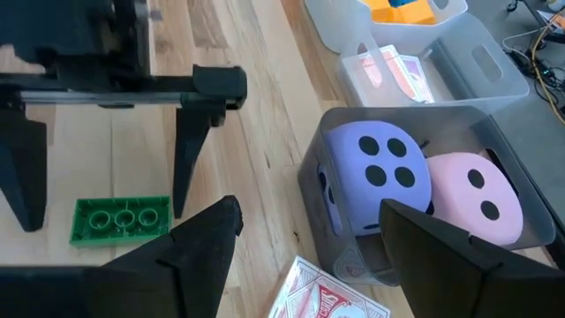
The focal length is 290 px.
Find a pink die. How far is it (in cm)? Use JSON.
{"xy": [481, 199], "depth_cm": 23.0}
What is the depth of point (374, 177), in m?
0.211
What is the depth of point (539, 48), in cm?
240.7
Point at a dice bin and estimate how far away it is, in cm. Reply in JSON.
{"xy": [494, 132], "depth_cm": 29.0}
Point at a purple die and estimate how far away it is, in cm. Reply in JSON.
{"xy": [375, 180], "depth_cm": 21.0}
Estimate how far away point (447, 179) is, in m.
0.231
